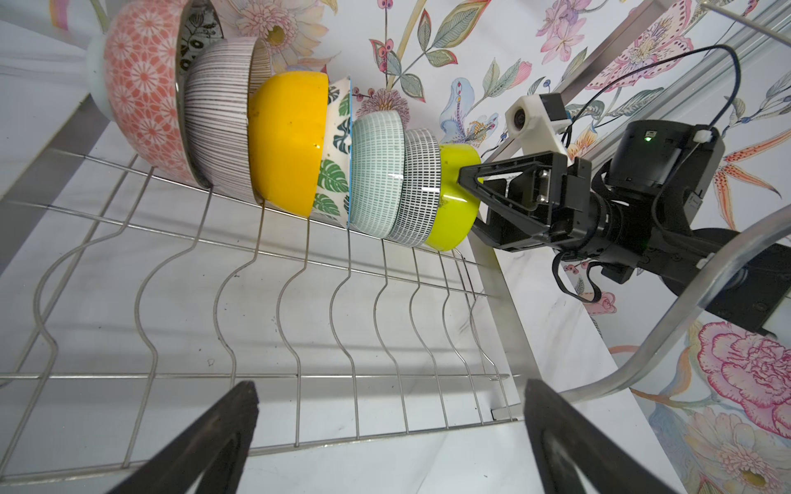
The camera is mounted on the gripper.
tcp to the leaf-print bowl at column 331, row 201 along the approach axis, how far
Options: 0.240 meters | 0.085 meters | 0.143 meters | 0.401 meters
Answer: 0.143 meters
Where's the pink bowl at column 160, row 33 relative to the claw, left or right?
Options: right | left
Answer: left
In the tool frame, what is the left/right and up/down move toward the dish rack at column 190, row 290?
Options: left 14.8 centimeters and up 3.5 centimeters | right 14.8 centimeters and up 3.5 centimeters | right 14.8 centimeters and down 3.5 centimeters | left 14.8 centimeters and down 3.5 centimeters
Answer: left 14.8 centimeters and down 3.5 centimeters
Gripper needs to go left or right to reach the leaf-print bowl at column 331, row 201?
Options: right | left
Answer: left
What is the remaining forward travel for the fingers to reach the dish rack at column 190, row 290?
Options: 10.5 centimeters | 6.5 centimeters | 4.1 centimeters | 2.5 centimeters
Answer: 10.5 centimeters
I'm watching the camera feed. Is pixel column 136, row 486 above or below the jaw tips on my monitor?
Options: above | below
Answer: below
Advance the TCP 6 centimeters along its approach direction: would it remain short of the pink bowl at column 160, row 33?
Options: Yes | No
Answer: Yes
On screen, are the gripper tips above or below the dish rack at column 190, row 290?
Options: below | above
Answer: below
